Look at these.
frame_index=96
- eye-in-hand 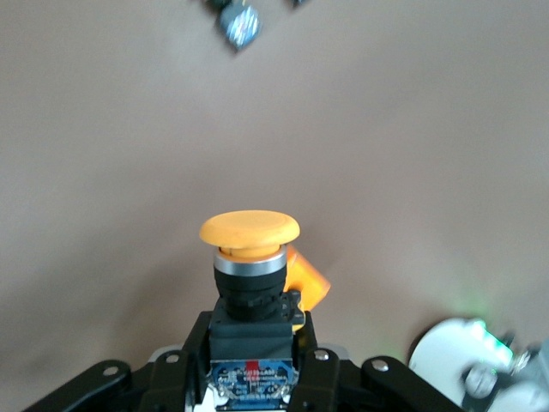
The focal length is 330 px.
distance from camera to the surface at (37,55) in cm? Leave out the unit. 34.2
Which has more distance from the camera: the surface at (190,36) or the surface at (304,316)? surface at (190,36)
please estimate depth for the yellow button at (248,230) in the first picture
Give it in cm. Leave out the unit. 13.1
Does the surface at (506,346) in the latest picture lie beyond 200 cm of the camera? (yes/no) no
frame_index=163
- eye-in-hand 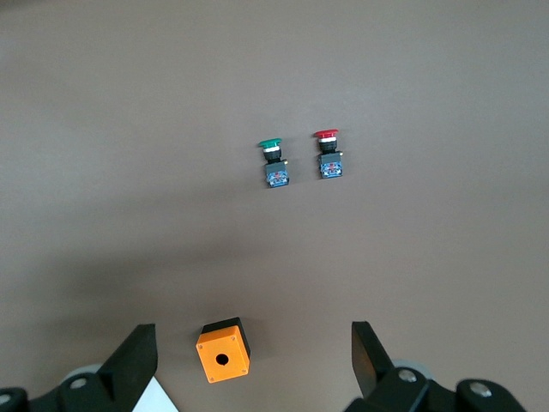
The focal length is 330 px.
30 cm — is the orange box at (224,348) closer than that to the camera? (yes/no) no
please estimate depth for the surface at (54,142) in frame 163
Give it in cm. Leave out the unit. 57.1
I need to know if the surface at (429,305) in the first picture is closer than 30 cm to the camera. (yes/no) no
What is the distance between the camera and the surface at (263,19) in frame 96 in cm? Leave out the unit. 39.4
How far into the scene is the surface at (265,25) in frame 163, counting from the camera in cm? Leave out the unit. 53.4
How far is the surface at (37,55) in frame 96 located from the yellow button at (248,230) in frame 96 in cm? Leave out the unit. 35.9
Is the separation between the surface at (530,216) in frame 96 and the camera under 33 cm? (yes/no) no
